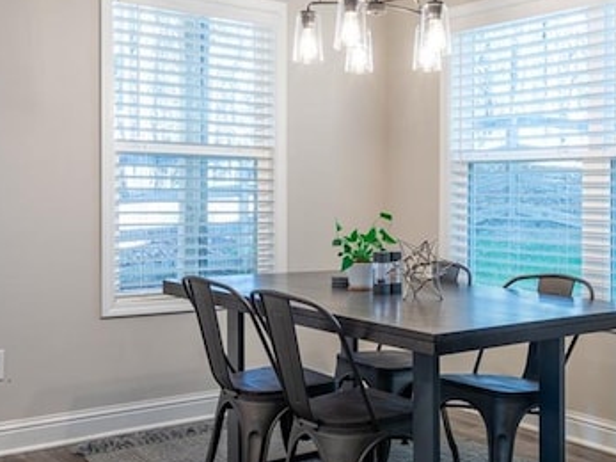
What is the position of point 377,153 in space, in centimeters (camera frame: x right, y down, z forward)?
(41, -45, 483)

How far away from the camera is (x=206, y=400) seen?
13.9ft

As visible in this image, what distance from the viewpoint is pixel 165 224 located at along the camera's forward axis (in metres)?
4.15

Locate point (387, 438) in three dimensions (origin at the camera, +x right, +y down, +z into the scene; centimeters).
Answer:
(24, 62, 245)

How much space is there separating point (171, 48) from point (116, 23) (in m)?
0.29

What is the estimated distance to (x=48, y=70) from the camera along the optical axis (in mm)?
3767

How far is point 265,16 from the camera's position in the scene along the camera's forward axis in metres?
4.40

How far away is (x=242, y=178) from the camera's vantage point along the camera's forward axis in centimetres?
441

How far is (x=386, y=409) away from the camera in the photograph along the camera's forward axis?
8.18 feet

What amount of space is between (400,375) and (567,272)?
45.1 inches

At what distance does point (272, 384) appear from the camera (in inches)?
116

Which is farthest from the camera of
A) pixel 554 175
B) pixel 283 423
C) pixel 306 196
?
pixel 306 196

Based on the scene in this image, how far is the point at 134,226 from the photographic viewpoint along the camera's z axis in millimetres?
4044

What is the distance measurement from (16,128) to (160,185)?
73 cm

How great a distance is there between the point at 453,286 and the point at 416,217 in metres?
1.46

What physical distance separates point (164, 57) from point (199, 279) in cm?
163

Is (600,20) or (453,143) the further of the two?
(453,143)

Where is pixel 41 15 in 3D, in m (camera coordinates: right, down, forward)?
(-1.16, -0.95, 3.74)

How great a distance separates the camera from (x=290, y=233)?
4.52m

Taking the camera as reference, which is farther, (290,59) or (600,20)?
(290,59)

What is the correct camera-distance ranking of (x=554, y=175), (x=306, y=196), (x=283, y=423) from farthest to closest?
(x=306, y=196) > (x=554, y=175) > (x=283, y=423)

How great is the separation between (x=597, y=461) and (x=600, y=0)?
200 centimetres
